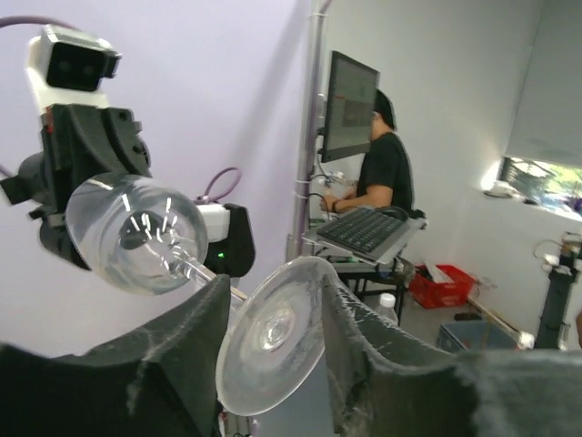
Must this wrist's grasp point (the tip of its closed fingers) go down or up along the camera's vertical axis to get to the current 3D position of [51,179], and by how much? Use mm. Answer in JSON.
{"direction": "up", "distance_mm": 58}

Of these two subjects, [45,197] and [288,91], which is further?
[288,91]

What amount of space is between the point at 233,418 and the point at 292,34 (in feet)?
2.656

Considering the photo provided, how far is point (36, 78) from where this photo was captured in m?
0.279

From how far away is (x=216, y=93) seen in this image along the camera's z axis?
75.8 centimetres

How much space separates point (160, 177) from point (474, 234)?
292.8 cm

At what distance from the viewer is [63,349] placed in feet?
2.771

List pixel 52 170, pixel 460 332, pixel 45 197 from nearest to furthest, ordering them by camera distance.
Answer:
pixel 52 170
pixel 45 197
pixel 460 332

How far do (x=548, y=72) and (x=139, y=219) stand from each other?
341.7cm

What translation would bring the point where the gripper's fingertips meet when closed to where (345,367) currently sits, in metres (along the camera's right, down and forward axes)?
(0.022, 0.015, -0.052)

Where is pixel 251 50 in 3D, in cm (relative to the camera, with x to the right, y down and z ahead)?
(-9.4, -36.4, 75.0)

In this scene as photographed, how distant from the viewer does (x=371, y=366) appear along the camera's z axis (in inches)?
2.61

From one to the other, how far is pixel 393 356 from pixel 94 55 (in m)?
0.328

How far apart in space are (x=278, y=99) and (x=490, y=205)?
267.9 centimetres

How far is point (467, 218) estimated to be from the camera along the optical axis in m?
3.121

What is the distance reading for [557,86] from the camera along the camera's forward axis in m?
2.644

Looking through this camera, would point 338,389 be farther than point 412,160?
No

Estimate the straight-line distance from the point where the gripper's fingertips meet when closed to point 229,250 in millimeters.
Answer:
418

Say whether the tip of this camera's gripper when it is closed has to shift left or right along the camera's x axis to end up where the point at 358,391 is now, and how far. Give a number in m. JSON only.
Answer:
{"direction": "right", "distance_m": 0.022}

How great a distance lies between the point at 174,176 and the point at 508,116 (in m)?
3.085

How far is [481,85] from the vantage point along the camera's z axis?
277.4 cm

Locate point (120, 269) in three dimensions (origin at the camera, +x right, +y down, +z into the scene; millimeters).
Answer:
(-120, 32, 241)

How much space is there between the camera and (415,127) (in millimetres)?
2736

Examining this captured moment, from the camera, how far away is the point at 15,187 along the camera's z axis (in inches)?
12.99

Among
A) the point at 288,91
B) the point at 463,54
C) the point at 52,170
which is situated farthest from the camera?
the point at 463,54

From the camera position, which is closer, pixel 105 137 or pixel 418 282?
pixel 105 137

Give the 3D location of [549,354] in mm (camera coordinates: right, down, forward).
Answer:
(24, 13, 33)
